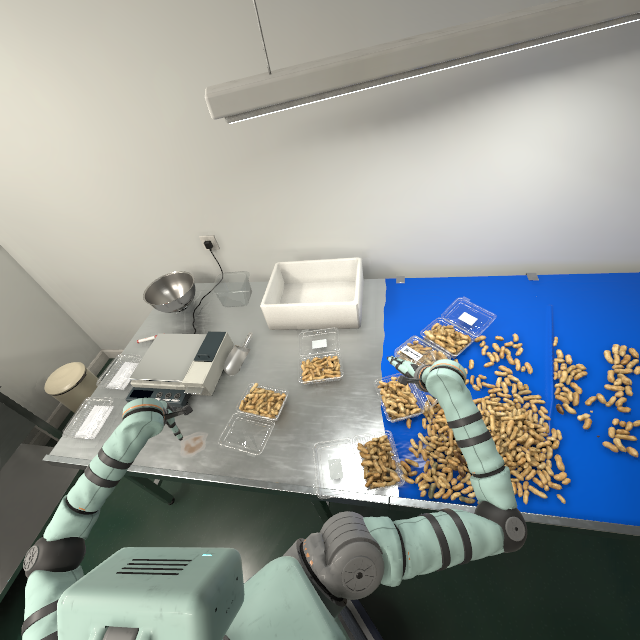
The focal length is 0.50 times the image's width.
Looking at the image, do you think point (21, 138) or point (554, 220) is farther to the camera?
point (21, 138)

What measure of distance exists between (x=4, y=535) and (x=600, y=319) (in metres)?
2.880

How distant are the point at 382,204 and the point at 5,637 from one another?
260.8 centimetres

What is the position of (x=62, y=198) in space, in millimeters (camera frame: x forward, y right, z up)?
(1696, -1297, 612)

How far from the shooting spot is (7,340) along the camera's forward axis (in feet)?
6.736

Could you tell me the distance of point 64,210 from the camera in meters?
1.749

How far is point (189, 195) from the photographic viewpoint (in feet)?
5.137

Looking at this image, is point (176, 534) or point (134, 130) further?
point (176, 534)

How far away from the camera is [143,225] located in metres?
1.736

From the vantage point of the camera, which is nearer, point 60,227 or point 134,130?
point 134,130

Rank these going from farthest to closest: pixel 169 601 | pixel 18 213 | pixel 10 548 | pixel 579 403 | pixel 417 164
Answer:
1. pixel 18 213
2. pixel 10 548
3. pixel 417 164
4. pixel 579 403
5. pixel 169 601

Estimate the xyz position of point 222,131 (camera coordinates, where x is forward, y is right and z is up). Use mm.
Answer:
(1335, -387, 747)

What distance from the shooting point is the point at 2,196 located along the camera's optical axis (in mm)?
1749

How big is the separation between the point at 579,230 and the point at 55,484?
2841mm

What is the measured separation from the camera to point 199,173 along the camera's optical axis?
58.22 inches

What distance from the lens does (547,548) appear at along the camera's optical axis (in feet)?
4.780

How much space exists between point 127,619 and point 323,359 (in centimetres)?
102.3

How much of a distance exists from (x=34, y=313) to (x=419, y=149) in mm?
2505

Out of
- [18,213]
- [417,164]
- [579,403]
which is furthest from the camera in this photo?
[18,213]

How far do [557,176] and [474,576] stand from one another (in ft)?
5.418

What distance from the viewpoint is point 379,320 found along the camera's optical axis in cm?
146.4

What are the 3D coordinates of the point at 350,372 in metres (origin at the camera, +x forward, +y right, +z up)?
(1.298, 0.118, -0.202)

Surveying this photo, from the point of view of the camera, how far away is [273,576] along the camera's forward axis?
532mm
